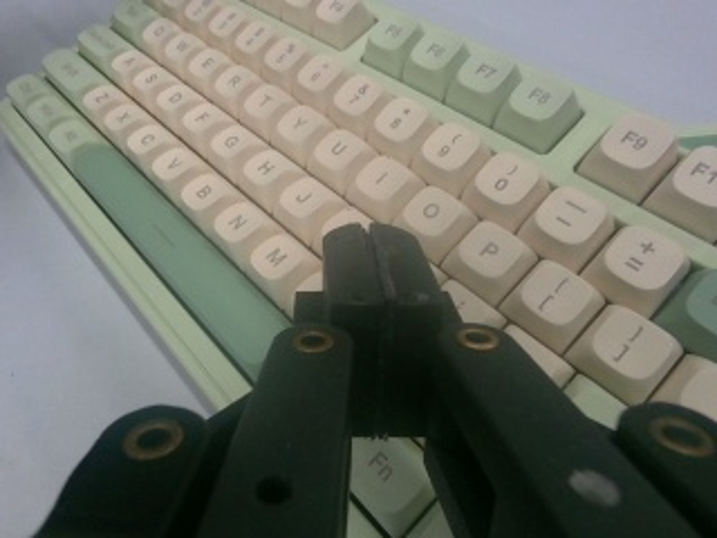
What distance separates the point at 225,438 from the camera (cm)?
6.2 centimeters
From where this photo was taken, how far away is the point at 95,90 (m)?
0.188 meters
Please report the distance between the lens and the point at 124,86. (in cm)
19.1 centimeters
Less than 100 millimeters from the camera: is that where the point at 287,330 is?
Yep
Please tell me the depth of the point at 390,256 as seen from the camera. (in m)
0.096 meters
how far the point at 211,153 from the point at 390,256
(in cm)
9.4 centimeters
